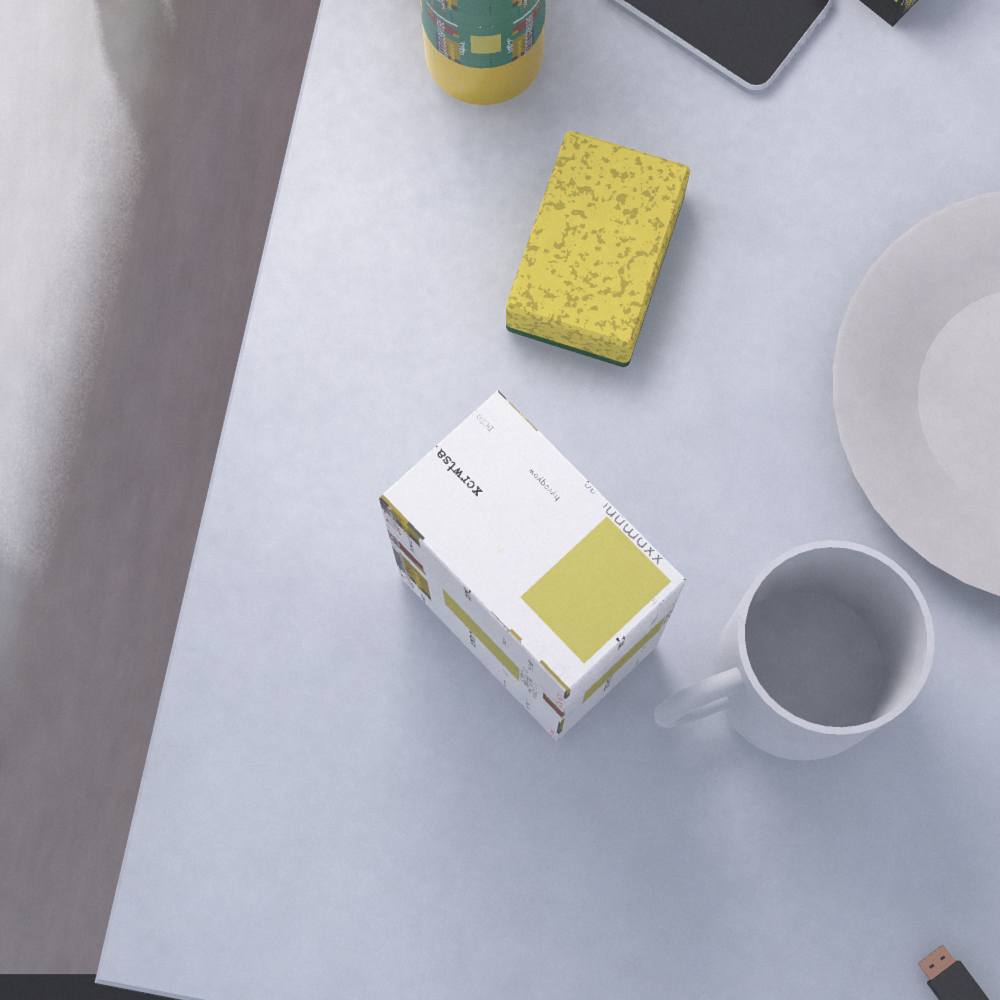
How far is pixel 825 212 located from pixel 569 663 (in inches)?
12.68

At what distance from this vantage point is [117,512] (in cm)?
104.8

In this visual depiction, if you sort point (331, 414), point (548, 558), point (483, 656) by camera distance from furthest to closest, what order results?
point (331, 414)
point (483, 656)
point (548, 558)

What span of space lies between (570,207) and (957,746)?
30.9 cm

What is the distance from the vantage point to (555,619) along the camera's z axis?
73.3 centimetres

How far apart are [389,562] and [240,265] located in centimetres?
42.1

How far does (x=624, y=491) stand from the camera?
2.971ft

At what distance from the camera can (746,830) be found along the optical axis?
0.867 m

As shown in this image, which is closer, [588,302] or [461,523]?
[461,523]

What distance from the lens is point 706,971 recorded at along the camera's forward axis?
852mm

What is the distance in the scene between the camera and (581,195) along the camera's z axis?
907mm

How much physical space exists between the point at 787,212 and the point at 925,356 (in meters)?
0.099

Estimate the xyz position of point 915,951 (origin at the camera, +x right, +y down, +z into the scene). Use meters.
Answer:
(0.186, 0.202, 0.854)

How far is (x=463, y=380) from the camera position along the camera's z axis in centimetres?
91.9

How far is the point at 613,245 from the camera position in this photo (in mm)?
900

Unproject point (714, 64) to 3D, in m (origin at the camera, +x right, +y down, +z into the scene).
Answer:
(0.107, -0.217, 0.951)

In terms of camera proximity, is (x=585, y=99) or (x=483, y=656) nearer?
(x=483, y=656)
